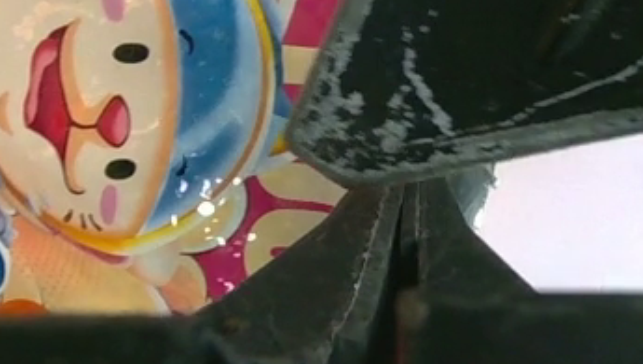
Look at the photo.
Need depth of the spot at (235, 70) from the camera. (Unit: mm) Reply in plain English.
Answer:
It's about 189 mm away.
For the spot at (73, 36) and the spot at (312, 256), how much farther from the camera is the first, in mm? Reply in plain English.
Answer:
94 mm farther.
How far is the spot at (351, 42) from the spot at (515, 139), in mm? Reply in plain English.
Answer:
I get 22 mm.
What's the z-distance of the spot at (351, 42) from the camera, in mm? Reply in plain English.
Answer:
The camera is 91 mm from the spot at (351, 42).
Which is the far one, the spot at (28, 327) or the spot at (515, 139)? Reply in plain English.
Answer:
My answer is the spot at (515, 139).
